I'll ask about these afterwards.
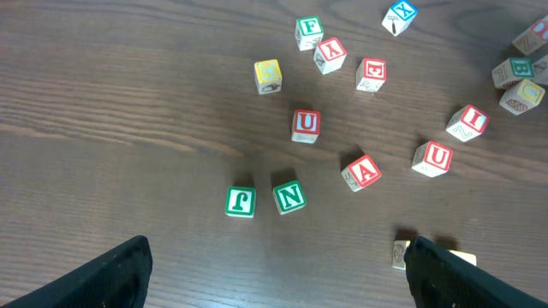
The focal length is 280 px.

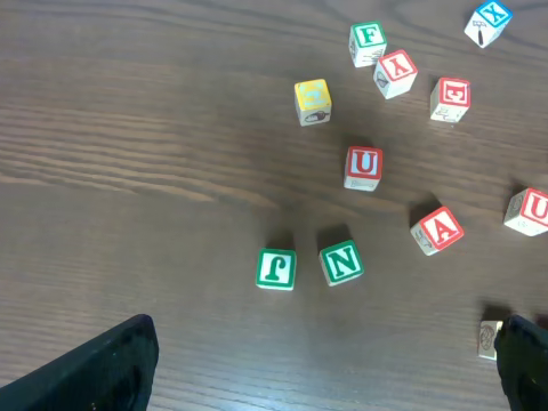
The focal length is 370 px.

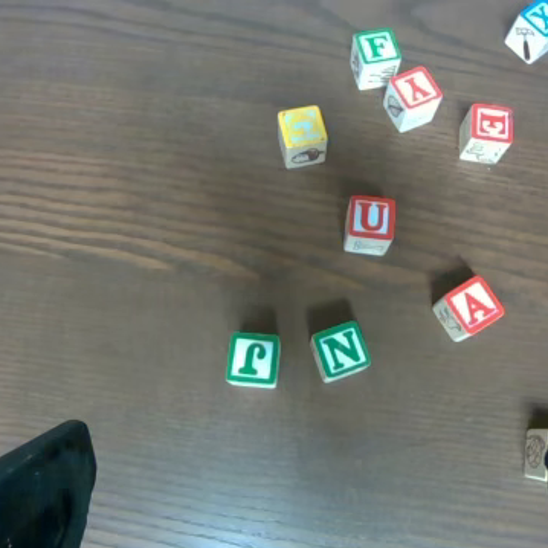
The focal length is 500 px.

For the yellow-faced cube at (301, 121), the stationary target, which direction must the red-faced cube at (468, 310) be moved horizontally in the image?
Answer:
left
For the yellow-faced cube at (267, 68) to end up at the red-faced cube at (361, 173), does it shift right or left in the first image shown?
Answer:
right
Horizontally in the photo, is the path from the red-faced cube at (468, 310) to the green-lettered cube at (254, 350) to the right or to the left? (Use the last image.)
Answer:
left
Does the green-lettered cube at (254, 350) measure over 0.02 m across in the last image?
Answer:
yep
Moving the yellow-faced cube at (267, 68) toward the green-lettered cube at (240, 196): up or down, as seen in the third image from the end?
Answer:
down
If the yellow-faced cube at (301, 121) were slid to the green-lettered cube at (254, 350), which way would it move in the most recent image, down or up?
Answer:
down
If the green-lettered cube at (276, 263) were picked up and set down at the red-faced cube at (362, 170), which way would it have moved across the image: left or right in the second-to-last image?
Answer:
right
